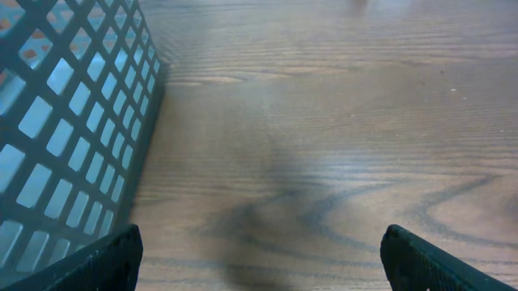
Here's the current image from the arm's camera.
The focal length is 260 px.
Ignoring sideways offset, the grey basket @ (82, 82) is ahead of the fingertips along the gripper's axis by 0.13m.
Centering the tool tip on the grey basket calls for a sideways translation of 0.14m to the left.
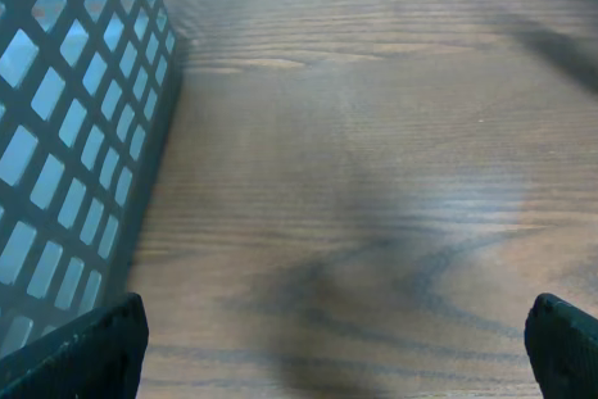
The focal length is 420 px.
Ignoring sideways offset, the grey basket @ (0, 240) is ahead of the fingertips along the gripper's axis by 0.07m.
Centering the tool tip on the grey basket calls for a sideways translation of 0.14m to the left.
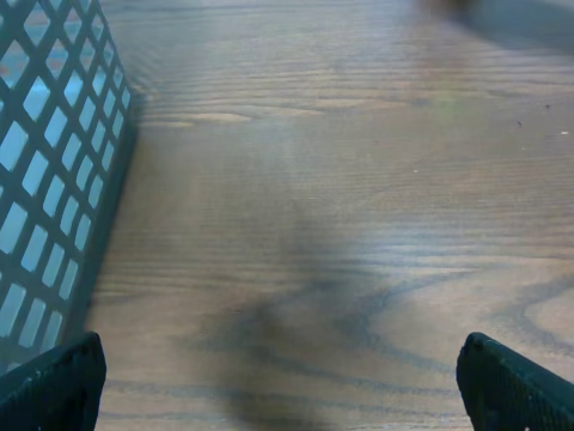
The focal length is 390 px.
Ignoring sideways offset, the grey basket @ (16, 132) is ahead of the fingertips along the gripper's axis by 0.13m.
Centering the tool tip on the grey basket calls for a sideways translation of 0.14m to the left.
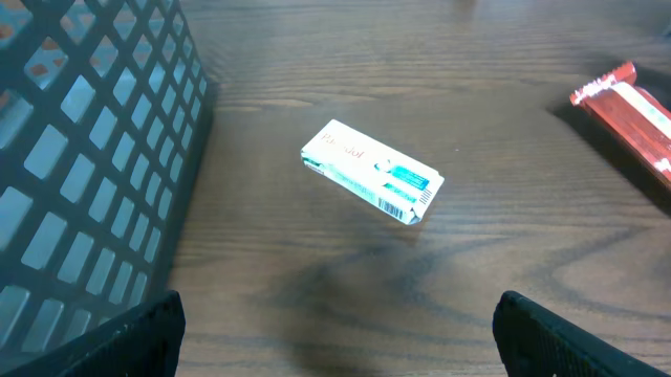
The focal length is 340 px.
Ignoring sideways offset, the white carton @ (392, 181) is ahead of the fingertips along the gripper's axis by 0.20m.
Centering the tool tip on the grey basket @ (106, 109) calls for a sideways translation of 0.14m to the left.
